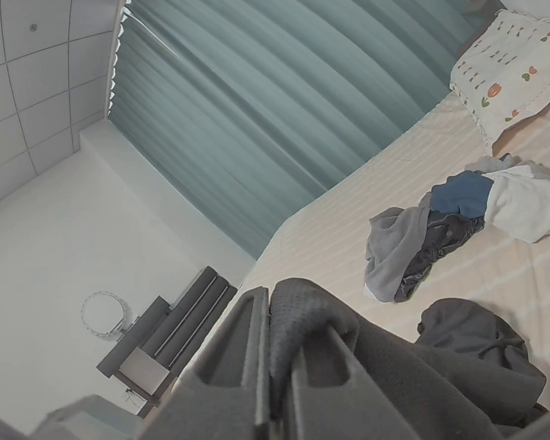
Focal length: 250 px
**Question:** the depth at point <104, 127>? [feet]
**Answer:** 9.4 feet.

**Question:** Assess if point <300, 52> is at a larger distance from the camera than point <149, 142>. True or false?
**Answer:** False.

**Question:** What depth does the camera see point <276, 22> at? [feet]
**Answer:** 4.4 feet.

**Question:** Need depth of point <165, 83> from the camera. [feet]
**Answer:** 6.9 feet.

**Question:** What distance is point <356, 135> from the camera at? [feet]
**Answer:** 5.5 feet.

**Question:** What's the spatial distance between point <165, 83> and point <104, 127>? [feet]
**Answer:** 4.9 feet.

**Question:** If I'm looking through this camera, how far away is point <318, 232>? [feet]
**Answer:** 4.4 feet.

